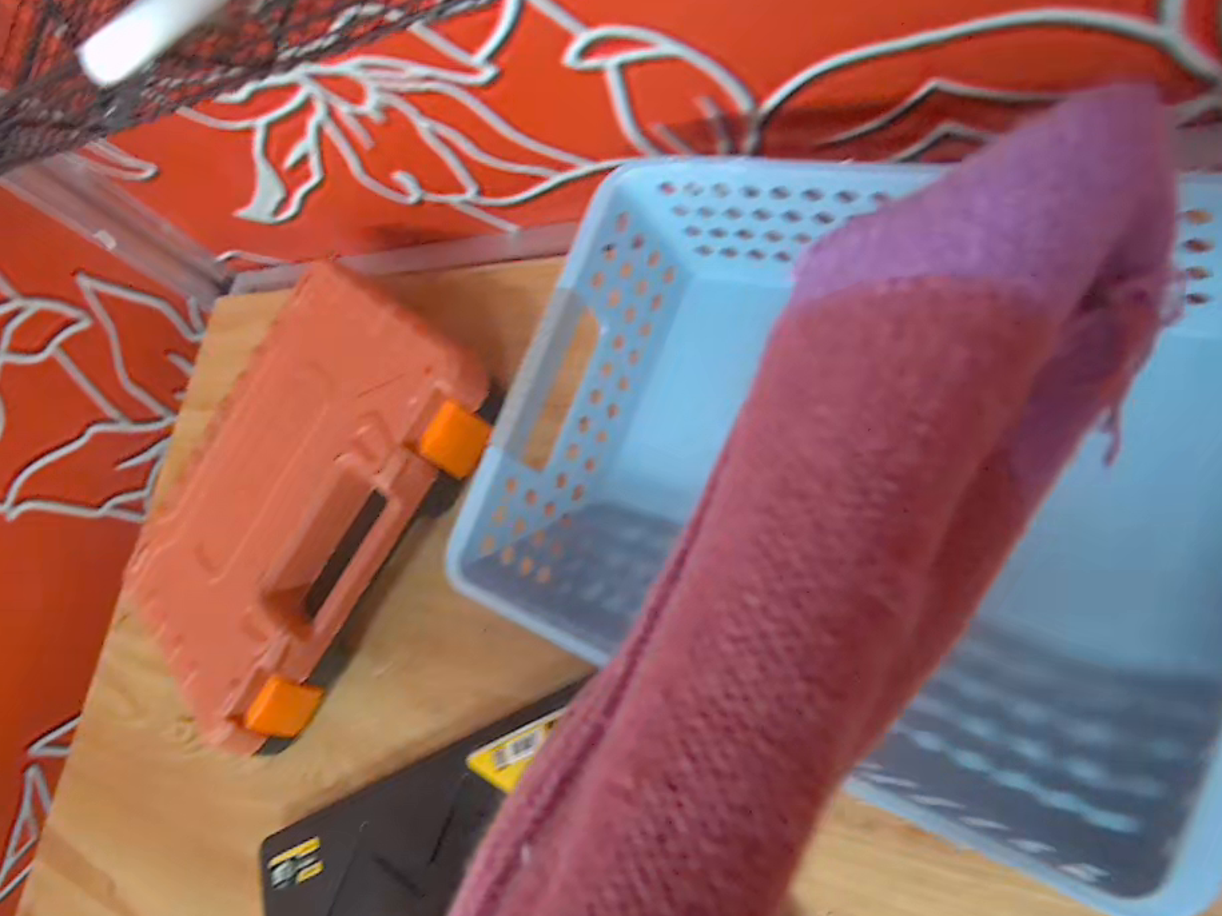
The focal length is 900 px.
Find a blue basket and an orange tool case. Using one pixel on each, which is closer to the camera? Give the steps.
Blue basket: pixel (687, 216), depth ≈ 44.3 cm
Orange tool case: pixel (301, 506), depth ≈ 55.3 cm
Depths: 44.3 < 55.3
Answer: blue basket
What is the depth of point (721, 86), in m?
0.445
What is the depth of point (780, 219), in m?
0.408
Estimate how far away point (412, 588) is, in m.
0.556
